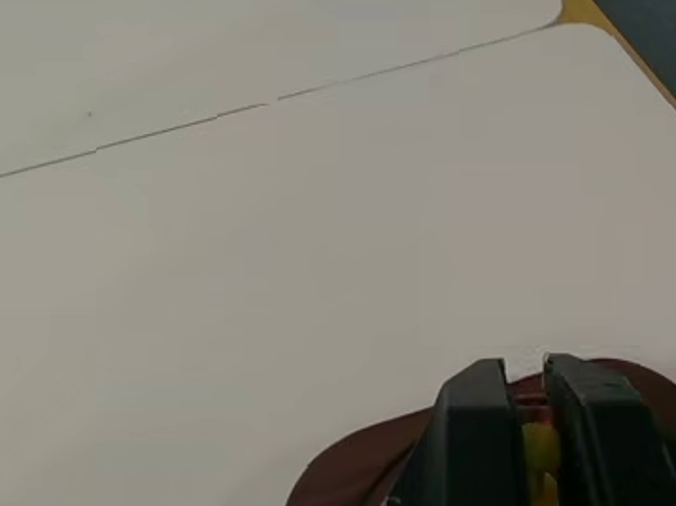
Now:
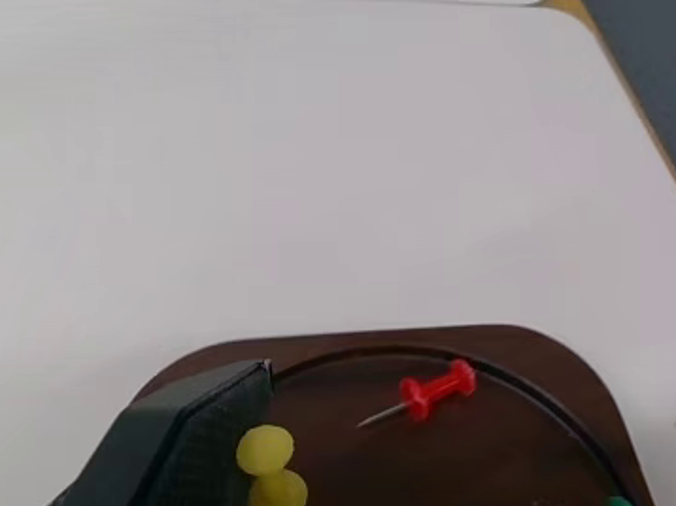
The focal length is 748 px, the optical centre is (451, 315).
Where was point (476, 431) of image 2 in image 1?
hidden
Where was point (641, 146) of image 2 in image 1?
out of view
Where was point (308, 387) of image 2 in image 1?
hidden
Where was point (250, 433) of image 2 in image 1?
on the gripper
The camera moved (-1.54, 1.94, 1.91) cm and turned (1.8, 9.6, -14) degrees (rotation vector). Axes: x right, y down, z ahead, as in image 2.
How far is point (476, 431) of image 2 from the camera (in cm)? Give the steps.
In image 1: hidden, so can't triangulate
Depth by eye ≈ 16.2 cm
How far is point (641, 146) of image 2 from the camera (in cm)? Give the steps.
In image 1: out of view, so can't triangulate
Depth by eye ≈ 25.9 cm
